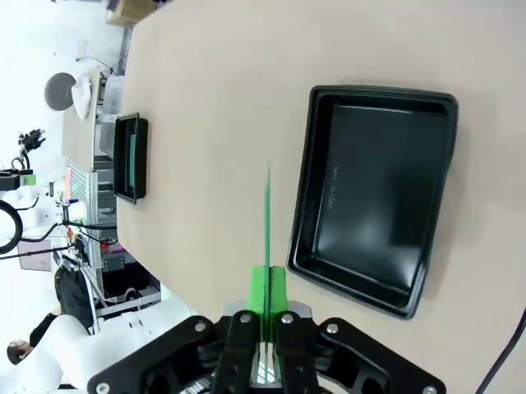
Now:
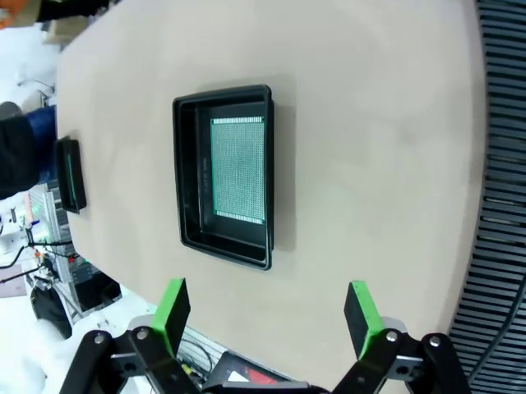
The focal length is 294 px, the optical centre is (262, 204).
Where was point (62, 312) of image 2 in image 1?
[85, 296]
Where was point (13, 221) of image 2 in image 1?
[50, 195]
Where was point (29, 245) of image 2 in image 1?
[63, 222]
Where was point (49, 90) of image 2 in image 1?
[108, 71]
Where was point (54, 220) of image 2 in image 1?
[94, 202]
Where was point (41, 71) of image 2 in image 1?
[102, 51]
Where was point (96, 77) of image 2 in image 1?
[184, 51]
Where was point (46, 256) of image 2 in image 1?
[79, 237]
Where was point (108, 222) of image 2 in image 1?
[170, 219]
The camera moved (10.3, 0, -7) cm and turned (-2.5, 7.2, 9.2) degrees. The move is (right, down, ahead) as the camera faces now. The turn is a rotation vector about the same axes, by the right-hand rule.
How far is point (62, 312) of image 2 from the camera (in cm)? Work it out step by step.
Match in image 1: (85, 296)
Lens distortion: too large to triangulate
Depth by eye ≈ 149.0 cm
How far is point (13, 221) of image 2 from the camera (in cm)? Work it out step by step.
Match in image 1: (50, 195)
Lens distortion: too large to triangulate
Depth by eye ≈ 180.2 cm
